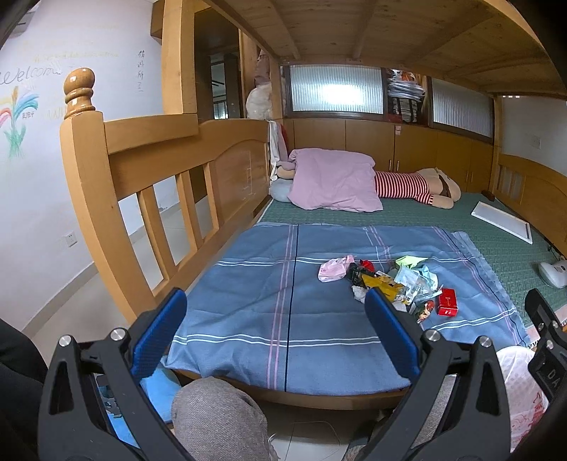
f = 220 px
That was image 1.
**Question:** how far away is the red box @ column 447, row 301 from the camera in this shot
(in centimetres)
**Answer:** 42.1

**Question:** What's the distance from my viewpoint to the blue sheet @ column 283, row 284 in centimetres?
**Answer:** 60.4

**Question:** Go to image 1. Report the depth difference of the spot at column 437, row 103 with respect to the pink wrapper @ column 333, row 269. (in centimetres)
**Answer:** 53.5

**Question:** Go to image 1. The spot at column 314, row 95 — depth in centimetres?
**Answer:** 141.0

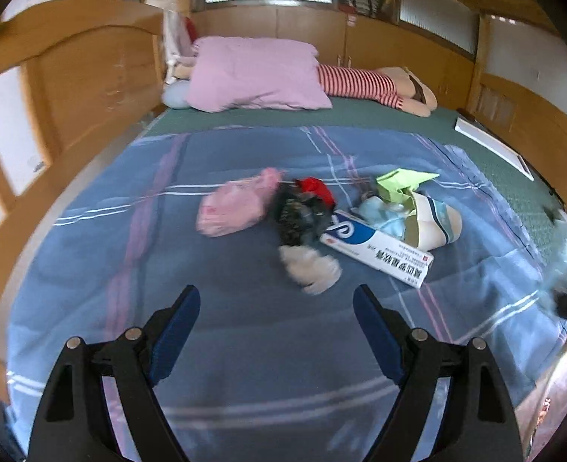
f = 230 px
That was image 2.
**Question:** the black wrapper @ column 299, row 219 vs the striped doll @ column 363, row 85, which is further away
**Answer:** striped doll

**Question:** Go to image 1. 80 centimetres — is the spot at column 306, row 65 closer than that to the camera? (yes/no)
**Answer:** No.

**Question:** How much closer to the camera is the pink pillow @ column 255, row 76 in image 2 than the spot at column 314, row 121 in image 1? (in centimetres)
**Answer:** 81.1

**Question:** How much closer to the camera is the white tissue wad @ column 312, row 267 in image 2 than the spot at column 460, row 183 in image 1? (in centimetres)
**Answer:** 107.0

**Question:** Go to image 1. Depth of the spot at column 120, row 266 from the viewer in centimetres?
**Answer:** 30.9

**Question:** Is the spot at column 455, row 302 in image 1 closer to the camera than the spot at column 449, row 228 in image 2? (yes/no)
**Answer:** No.

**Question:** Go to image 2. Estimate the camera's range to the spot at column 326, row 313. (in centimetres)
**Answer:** 21.7

